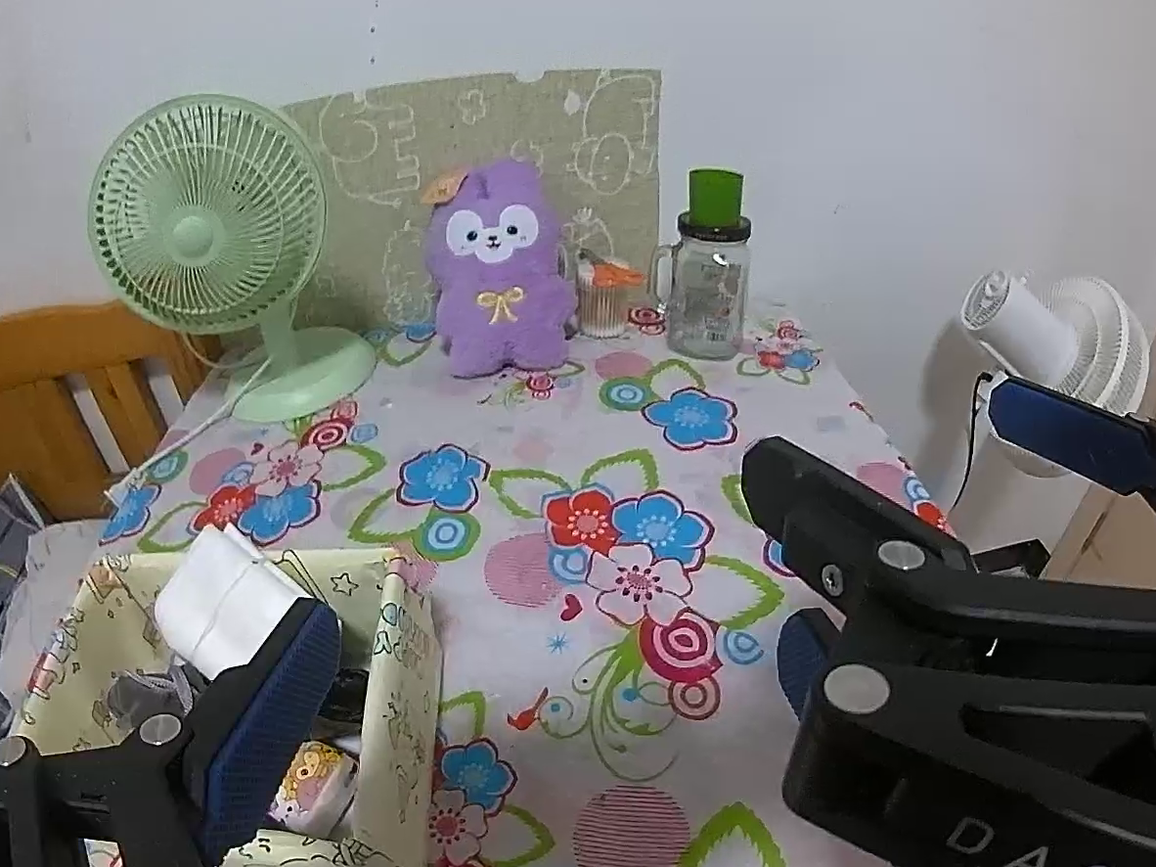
Counting the green lid and the purple plush toy, how many lie further left in the image than the purple plush toy: one or none? Answer: None.
If the right half of the photo were blacked out, could you still see the green desk fan? Answer: Yes.
Should the photographer's focus distance for the purple plush toy be set farther or nearer compared with that for the green desk fan? Answer: Farther.
If I tell someone standing where the camera is to look right of the purple plush toy to find the green lid, is that correct advice? Answer: Yes.
